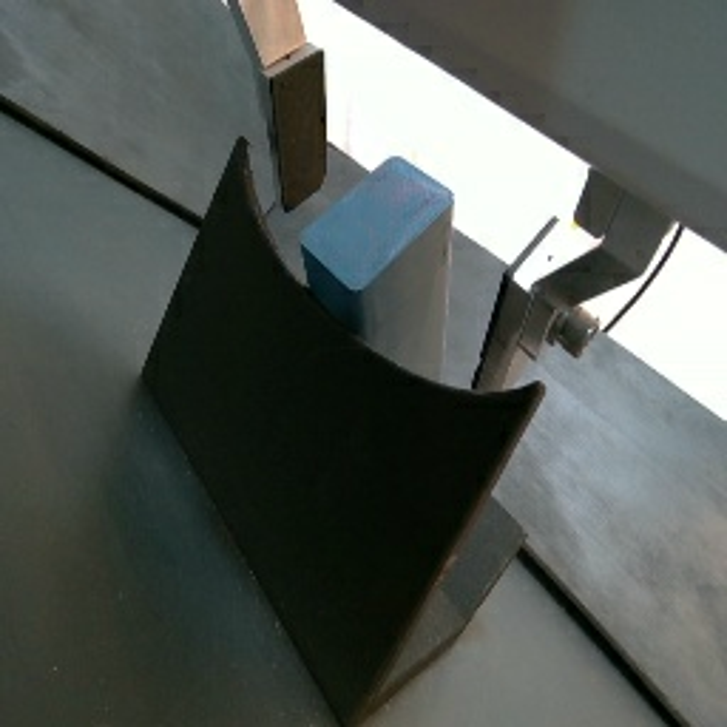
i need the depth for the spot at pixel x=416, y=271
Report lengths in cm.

12.7 centimetres

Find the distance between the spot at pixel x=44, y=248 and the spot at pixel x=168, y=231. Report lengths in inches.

7.0 inches

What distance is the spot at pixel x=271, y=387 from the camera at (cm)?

13.0 centimetres

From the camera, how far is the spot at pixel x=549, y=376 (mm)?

377 millimetres

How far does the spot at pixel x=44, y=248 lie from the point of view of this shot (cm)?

18.8 centimetres

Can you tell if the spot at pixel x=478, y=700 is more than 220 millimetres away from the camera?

no

